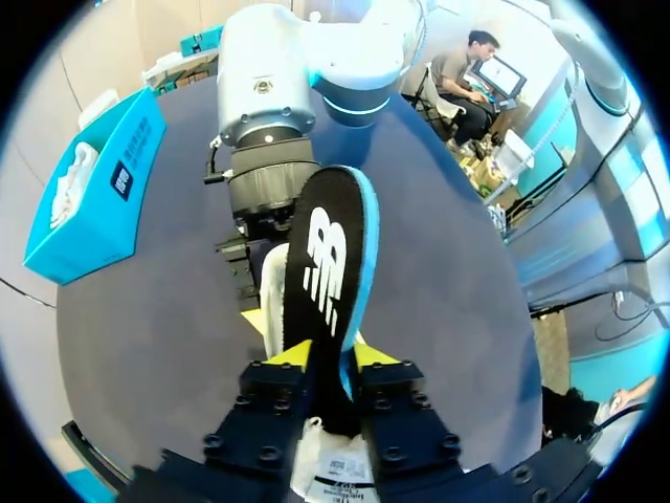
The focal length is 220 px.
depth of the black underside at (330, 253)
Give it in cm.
Its depth is about 10.3cm.
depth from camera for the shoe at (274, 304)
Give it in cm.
It's 17.0cm away.
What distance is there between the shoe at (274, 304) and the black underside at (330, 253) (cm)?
That's roughly 9.0cm.
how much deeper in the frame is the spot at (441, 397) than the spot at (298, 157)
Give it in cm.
6.5cm farther.
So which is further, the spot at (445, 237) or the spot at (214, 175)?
The spot at (445, 237) is more distant.
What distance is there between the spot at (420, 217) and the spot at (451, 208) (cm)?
~7.8cm
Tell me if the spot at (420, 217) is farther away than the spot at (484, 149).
No.
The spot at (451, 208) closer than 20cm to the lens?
No.
